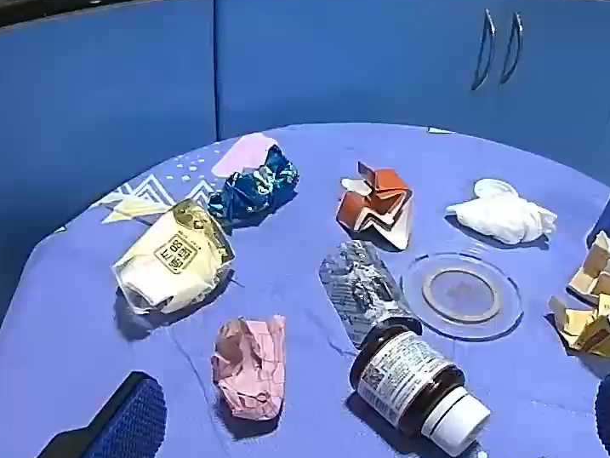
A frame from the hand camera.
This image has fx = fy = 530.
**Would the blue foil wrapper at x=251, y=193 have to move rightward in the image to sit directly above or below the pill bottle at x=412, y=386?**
Yes.

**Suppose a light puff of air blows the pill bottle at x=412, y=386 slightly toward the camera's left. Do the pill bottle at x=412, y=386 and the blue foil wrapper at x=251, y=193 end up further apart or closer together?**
Closer together.

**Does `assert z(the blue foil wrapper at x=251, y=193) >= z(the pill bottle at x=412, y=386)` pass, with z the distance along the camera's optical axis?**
Yes.

